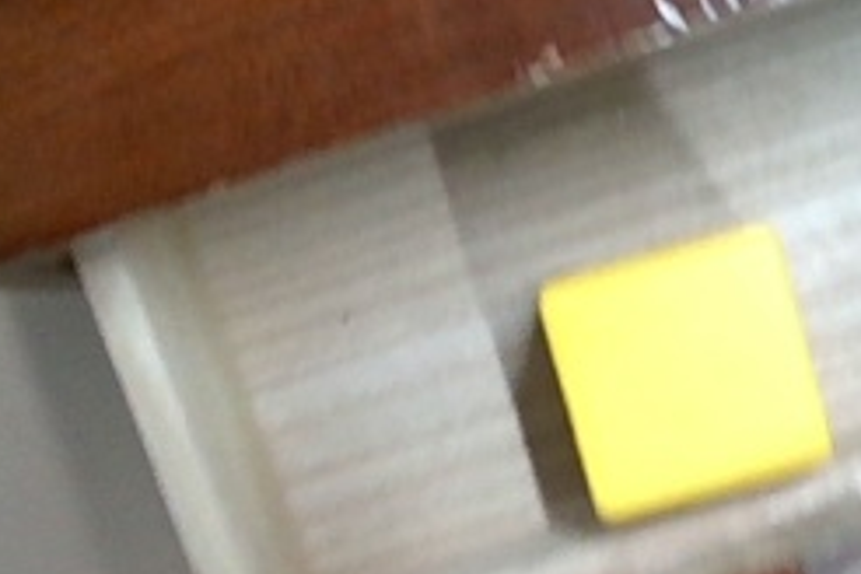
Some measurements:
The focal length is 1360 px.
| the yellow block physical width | 1.9 inches |
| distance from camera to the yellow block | 10.6 inches |
